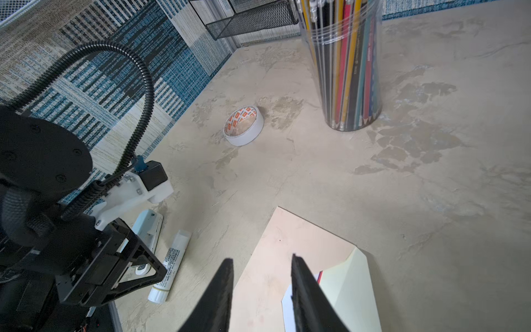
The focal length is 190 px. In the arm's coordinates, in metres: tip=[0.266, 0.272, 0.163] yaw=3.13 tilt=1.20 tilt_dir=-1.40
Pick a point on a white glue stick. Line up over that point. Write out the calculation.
White glue stick: at (159, 292)
Spot straight below the gripper: (322, 300)
Offset right in the image ≈ -0.229 m
Offset up in the image ≈ 0.019 m
Image right, in the arm's axes = (cos(yaw), sin(yaw)) = (cos(3.13), sin(3.13)) = (-1.000, 0.012)
Image up, in the arm's axes = (-sin(yaw), cos(yaw)) = (-0.012, -1.000)
Move = offset right · image right + offset up · image up = -0.229 · (-1.000, 0.012) + 0.019 · (-0.012, -1.000) = (0.229, -0.022) m
Goal = tip + move = (0.266, 0.272) + (0.229, -0.022) = (0.495, 0.250) m
Distance to move = √(0.229² + (-0.022)²) = 0.230 m
Lined up already (within 0.02 m)? 0.230 ≥ 0.02, so no
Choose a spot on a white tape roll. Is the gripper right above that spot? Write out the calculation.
White tape roll: at (242, 113)
Spot straight below the gripper: (322, 300)
Offset right in the image ≈ -0.105 m
Offset up in the image ≈ 0.337 m
Image right, in the arm's axes = (cos(yaw), sin(yaw)) = (cos(3.13), sin(3.13)) = (-1.000, 0.012)
Image up, in the arm's axes = (-sin(yaw), cos(yaw)) = (-0.012, -1.000)
Move = offset right · image right + offset up · image up = -0.105 · (-1.000, 0.012) + 0.337 · (-0.012, -1.000) = (0.101, -0.338) m
Goal = tip + move = (0.266, 0.272) + (0.101, -0.338) = (0.367, -0.066) m
Distance to move = √(0.101² + (-0.338)²) = 0.353 m
Lined up (within 0.02 m)? 0.353 ≥ 0.02, so no
